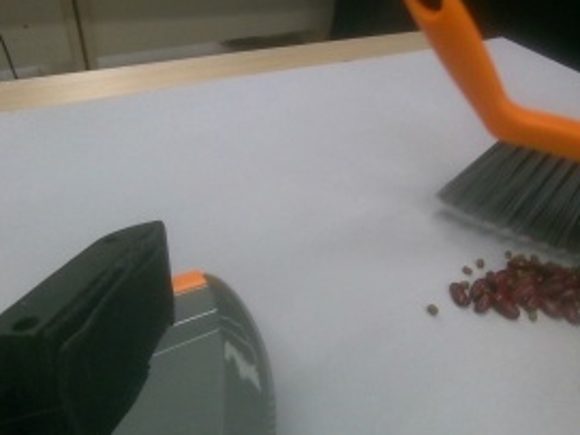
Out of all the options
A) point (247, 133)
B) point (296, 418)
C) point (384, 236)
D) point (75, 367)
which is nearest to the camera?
point (75, 367)

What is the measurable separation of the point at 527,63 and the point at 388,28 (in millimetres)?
1014

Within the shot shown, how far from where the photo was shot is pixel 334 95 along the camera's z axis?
433 millimetres

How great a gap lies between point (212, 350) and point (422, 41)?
1.833 feet

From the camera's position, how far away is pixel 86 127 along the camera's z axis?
0.354 metres

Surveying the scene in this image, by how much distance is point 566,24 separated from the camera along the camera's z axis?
0.957m

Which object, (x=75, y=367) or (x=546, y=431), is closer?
(x=75, y=367)

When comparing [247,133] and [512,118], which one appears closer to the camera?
[512,118]

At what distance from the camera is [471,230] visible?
297mm

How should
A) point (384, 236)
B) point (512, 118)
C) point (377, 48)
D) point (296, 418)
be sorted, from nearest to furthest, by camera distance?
point (296, 418), point (512, 118), point (384, 236), point (377, 48)

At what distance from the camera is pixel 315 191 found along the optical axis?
0.316 metres

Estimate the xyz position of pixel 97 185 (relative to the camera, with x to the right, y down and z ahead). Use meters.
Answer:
(-0.120, -0.020, 0.304)

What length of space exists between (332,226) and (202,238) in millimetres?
79

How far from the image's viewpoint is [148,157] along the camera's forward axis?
0.331m

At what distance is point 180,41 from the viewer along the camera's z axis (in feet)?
5.048

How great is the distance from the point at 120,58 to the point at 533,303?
58.40 inches

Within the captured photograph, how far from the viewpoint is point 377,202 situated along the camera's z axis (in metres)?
0.312

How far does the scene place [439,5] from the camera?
22.4cm

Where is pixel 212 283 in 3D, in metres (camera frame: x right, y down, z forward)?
(-0.037, 0.033, 0.234)

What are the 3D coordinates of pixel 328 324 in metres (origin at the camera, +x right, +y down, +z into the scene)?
(0.020, 0.054, 0.233)

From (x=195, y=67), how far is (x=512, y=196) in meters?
0.336

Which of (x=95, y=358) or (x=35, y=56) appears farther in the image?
(x=35, y=56)

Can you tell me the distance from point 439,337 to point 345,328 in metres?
0.048
